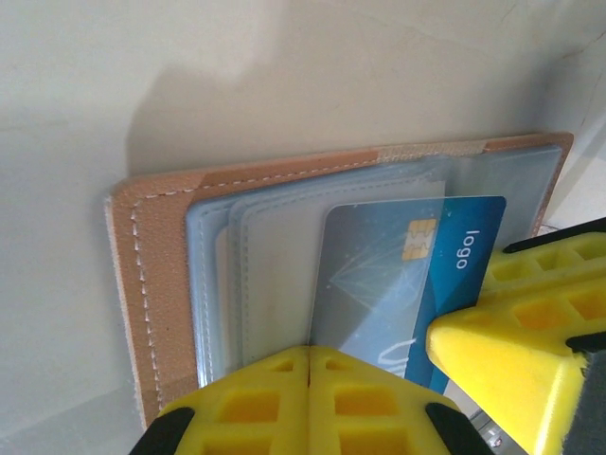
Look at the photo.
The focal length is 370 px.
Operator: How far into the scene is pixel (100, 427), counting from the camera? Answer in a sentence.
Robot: Its depth is about 7.7 centimetres.
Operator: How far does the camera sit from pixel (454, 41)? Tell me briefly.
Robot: Close to 8.9 centimetres.
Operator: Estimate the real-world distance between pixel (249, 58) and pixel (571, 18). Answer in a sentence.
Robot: The distance is about 11.1 centimetres.
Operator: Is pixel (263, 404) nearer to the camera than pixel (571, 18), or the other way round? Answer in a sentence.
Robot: Pixel (263, 404) is closer.
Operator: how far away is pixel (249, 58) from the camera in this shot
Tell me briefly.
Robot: Estimated at 6.3 centimetres.
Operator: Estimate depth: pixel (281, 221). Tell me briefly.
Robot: 7.2 centimetres, roughly.
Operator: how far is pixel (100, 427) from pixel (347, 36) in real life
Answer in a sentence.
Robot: The distance is about 9.4 centimetres.
